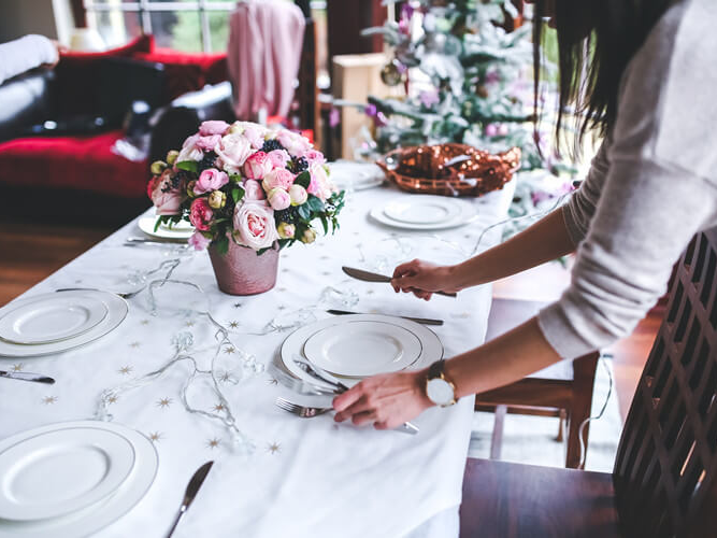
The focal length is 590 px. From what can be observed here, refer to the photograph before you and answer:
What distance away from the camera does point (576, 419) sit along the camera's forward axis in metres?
1.34

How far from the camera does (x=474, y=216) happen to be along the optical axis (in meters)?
1.37

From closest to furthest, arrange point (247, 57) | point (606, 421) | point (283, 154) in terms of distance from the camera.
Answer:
point (283, 154) < point (606, 421) < point (247, 57)

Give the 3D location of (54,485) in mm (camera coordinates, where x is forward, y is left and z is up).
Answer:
(620, 315, -224)

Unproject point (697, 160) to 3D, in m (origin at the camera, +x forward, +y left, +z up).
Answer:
(0.52, -0.30, 0.09)

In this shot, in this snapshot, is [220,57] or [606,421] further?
[220,57]

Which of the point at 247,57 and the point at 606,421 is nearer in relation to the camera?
the point at 606,421

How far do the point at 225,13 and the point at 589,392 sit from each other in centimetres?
454

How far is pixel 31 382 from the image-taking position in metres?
0.82

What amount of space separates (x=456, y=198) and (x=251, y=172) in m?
0.71

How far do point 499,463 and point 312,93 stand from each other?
10.4 ft

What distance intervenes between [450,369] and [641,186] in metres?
0.29

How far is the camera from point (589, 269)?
0.60m

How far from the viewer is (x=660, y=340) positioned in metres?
0.99

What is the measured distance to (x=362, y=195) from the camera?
1.57 metres

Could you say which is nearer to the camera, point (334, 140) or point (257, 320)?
point (257, 320)

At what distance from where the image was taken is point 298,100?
13.0 feet

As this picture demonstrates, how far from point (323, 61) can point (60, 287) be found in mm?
4065

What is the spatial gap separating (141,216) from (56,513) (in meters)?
0.98

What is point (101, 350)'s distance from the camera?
2.95 ft

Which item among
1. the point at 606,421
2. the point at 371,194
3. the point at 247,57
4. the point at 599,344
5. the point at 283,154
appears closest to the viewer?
the point at 599,344

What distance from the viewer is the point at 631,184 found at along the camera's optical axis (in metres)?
0.54

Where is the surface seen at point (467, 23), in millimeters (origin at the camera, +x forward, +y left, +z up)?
(2488, -456, 1031)
